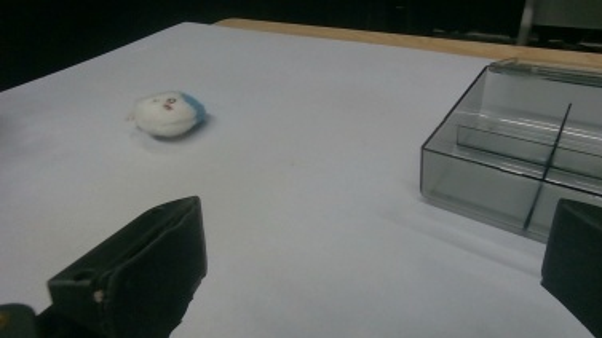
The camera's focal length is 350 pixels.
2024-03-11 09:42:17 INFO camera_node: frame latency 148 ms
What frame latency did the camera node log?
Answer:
The camera node logged a frame latency of 148 ms.
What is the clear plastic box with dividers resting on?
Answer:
The clear plastic box is resting on a white tabletop.
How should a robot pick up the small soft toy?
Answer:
With a gentle squeeze around its body
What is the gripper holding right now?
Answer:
Nothing, it's empty
Would you say the plush toy @ <166, 112> is wider than 0.04m? Return a boolean.
Answer:
true
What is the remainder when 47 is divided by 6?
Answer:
The remainder is 5, because 6 times 7 is 42.
